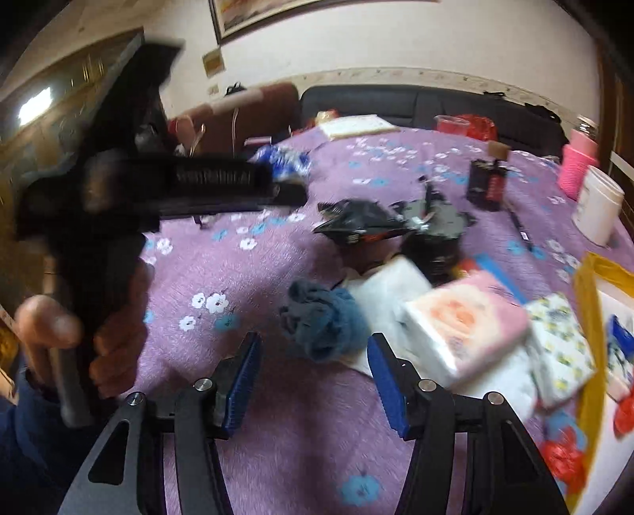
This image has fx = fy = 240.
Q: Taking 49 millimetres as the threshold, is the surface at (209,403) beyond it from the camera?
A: yes
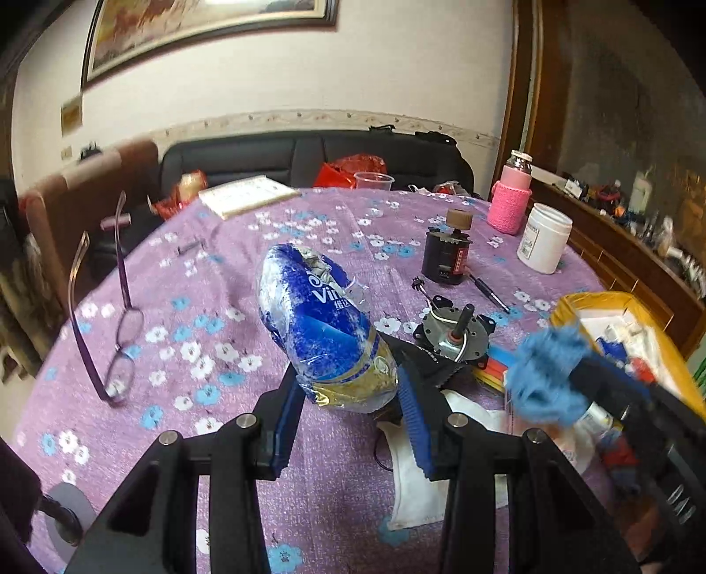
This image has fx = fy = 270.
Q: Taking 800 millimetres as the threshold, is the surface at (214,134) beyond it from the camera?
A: yes
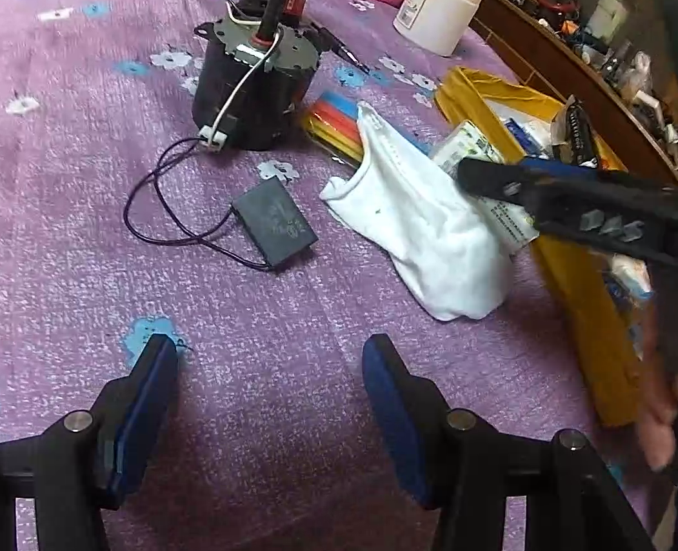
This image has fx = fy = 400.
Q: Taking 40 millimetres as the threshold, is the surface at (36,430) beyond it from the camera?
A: yes
